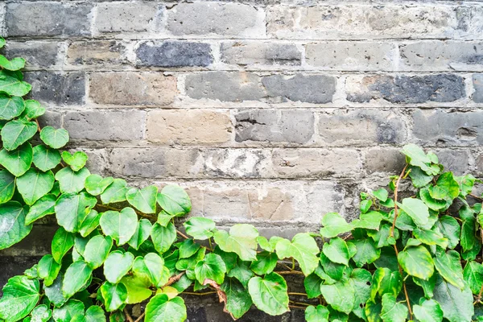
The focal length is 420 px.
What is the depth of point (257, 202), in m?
0.962
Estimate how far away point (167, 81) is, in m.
0.975
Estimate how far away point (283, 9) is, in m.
0.989
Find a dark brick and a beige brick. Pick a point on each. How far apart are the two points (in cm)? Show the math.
Dark brick: pixel (174, 54), depth: about 97.8 cm
Beige brick: pixel (133, 88), depth: about 97.5 cm
Offset across the image: about 12.5 cm
Depth offset = 97.8 - 97.5 = 0.3 cm
Straight-line distance = sqrt(offset across the image^2 + depth offset^2) = sqrt(12.5^2 + 0.3^2) = 12.5 cm
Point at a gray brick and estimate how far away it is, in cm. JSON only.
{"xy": [406, 88], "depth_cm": 97.7}
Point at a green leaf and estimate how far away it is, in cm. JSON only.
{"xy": [239, 241], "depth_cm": 88.1}
